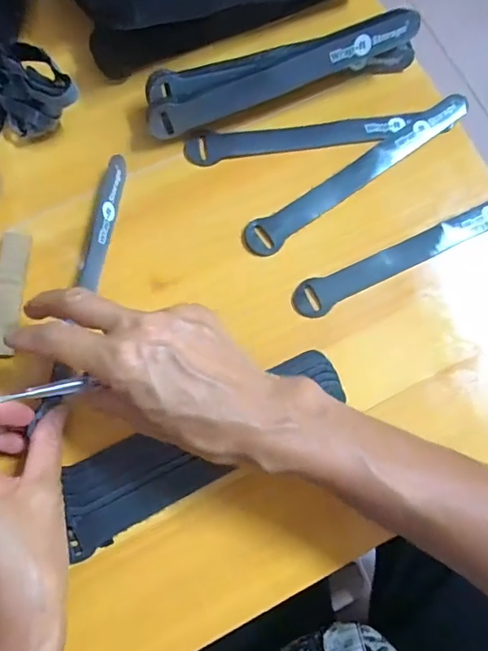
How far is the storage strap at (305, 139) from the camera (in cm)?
37.0
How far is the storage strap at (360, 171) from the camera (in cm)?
36.4
